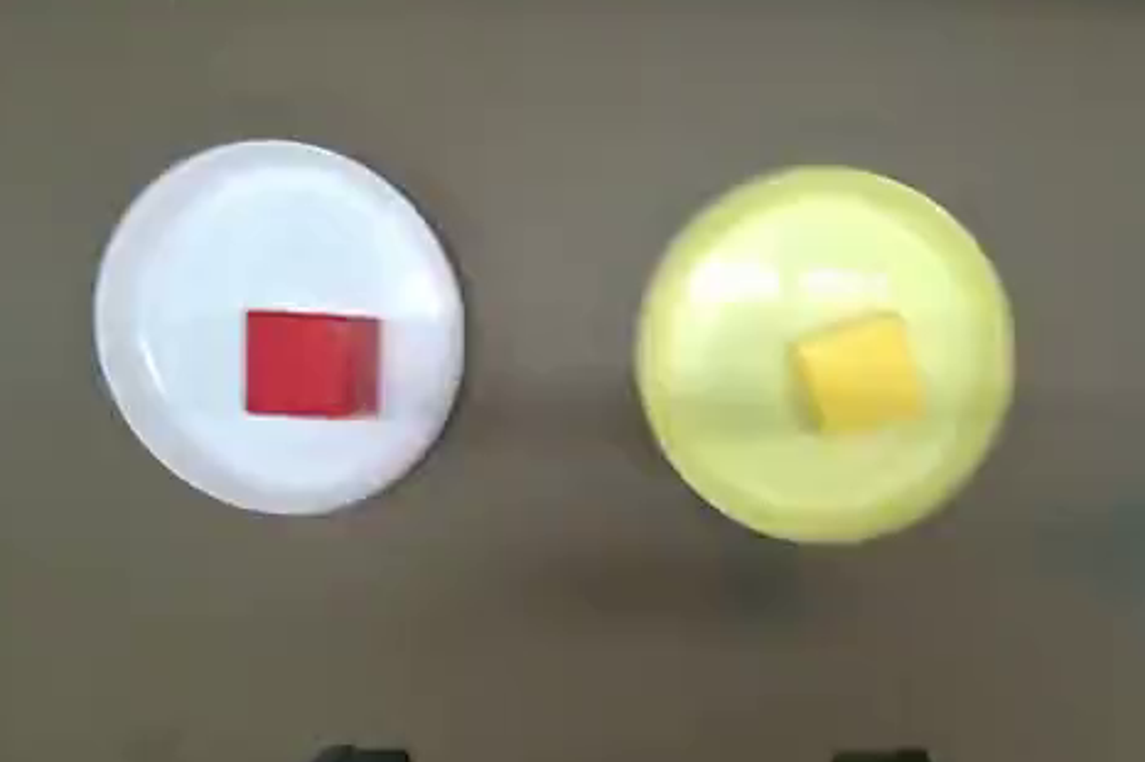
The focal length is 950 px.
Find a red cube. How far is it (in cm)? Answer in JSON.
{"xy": [308, 360], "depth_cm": 43.5}
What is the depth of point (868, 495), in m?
0.493
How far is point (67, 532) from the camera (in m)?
0.507
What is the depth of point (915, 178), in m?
0.478
